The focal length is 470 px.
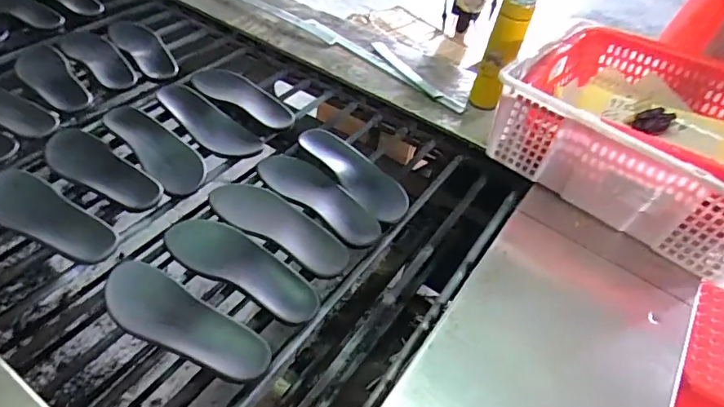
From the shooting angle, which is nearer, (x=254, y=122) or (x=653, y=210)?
(x=653, y=210)

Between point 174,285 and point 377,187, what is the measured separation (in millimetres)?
365

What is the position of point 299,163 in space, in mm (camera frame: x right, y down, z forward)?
(-112, -70, 845)

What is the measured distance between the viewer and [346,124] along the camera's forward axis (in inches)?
45.07

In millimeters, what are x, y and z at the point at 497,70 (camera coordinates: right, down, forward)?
(261, -256, 936)

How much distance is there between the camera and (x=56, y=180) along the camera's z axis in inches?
30.07

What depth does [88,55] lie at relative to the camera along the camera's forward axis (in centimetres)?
101.0

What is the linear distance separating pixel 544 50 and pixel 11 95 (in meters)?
0.994

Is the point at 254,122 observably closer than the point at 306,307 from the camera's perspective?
No

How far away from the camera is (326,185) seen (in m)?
0.820

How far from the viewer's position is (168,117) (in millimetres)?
909

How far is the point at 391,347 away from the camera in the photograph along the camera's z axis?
142.9cm

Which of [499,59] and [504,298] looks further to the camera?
[499,59]

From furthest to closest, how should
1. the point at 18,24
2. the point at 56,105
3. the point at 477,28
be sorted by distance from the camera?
the point at 477,28 > the point at 18,24 > the point at 56,105

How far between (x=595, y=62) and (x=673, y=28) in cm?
13.6

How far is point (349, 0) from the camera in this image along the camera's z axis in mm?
2620

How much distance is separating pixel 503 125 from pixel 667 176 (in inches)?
10.28

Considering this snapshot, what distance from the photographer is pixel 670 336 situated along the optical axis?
0.677 metres

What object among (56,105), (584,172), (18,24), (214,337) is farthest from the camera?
(18,24)

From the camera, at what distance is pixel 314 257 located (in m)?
0.706

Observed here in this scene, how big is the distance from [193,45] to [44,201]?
555 millimetres

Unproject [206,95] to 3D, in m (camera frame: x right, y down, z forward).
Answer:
(-0.318, -0.221, 0.966)

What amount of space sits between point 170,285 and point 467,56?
98.7 centimetres
